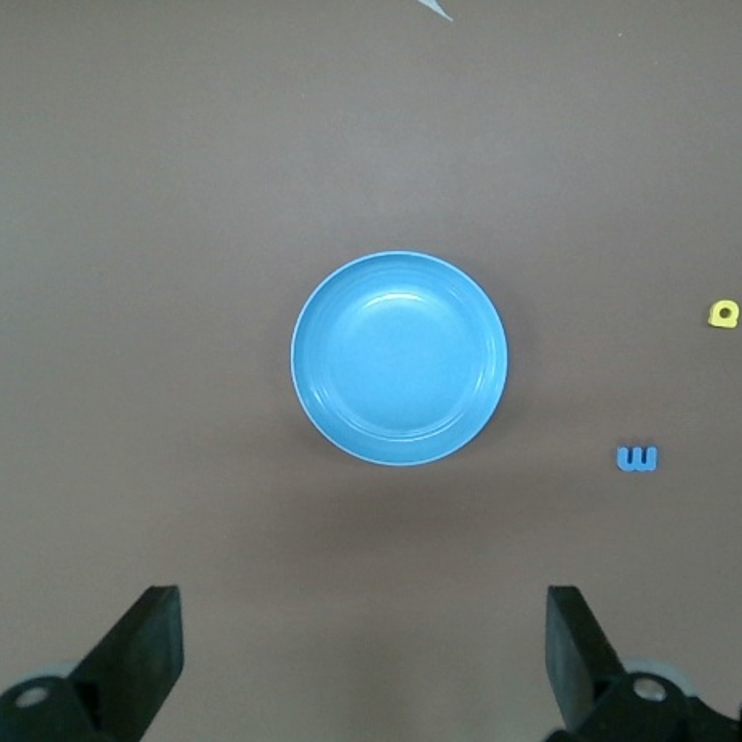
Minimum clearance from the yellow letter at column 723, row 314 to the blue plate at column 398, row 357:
193 mm
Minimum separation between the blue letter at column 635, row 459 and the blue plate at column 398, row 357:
131 mm
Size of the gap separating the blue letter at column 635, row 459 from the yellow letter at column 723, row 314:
126 mm
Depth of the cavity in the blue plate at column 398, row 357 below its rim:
20 mm
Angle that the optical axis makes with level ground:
80°
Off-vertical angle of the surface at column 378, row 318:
89°
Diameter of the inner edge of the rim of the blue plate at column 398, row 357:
185 mm
